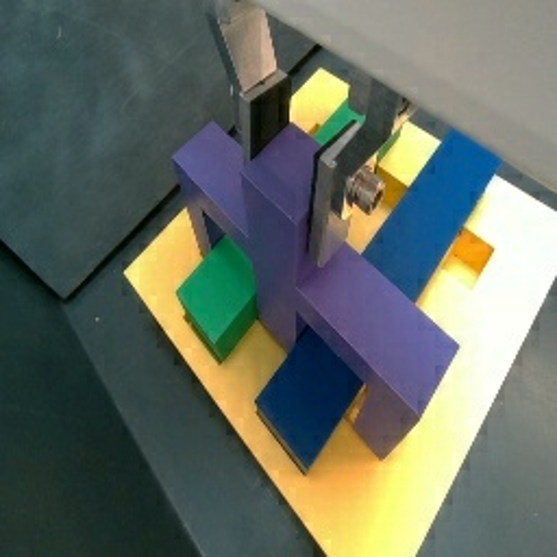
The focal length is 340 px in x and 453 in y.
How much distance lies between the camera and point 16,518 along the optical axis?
149 mm

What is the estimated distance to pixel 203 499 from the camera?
0.238 metres

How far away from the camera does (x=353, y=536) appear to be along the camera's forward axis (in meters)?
0.173

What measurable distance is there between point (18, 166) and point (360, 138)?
0.308m

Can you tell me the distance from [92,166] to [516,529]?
1.277 feet

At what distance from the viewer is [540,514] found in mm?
211

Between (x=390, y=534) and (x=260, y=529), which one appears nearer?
(x=390, y=534)

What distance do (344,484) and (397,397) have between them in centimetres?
7.1

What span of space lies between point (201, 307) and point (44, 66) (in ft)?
0.774

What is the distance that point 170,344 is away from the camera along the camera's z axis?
11.41 inches

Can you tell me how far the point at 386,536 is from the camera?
171 millimetres

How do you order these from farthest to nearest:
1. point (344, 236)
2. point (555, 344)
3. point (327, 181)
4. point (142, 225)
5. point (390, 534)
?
point (142, 225)
point (555, 344)
point (390, 534)
point (344, 236)
point (327, 181)

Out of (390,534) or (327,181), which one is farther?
(390,534)

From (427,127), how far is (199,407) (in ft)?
1.008

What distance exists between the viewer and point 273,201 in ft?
0.424

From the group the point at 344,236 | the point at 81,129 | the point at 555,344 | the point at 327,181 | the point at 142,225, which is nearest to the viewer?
the point at 327,181

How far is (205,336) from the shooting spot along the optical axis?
0.207 meters

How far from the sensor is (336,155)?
110 mm

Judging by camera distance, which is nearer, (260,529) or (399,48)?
(399,48)

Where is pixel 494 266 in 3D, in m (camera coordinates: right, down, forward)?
(0.147, -0.007, 0.223)

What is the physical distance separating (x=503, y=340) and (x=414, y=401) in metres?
0.112

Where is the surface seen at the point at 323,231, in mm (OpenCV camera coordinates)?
(19, -14, 125)

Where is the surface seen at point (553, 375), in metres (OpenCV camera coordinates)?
(0.203, 0.051, 0.243)
